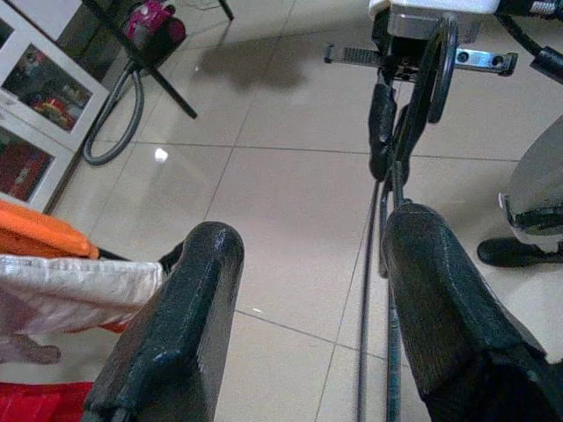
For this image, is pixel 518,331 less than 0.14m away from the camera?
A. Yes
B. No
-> A.
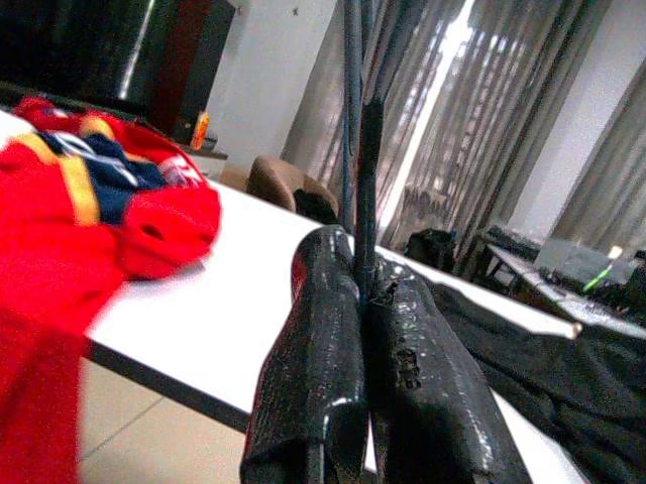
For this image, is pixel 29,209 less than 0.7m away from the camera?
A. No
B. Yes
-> B.
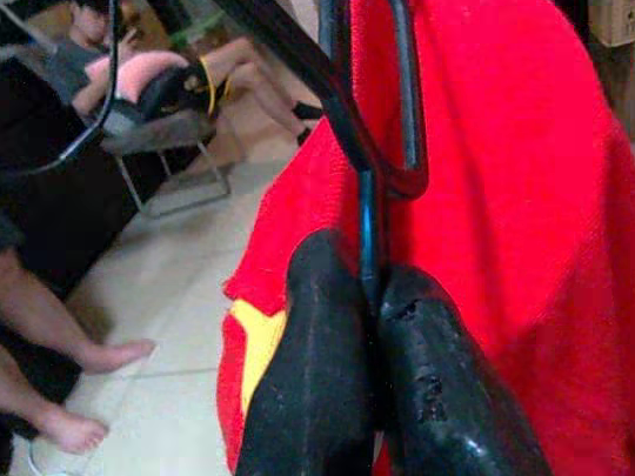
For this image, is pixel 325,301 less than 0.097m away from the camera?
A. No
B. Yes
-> B.
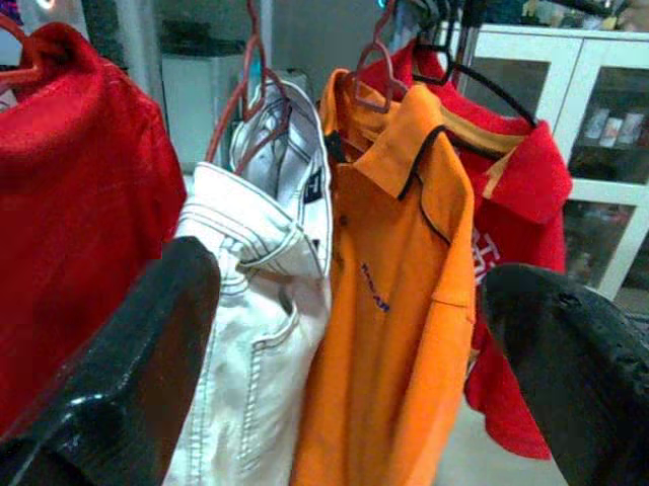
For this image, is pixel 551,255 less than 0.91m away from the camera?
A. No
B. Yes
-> B.
